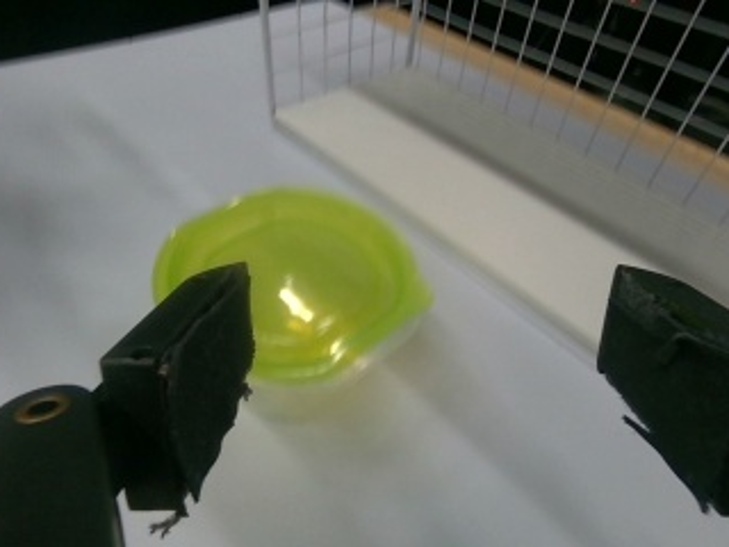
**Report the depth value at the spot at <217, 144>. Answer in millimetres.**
377 mm

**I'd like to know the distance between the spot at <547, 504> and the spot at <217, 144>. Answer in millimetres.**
320 mm

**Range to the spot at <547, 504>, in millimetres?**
206 mm

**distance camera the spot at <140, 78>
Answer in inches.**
17.3 in

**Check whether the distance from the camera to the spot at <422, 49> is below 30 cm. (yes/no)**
No

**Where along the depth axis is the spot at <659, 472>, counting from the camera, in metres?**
0.217 m

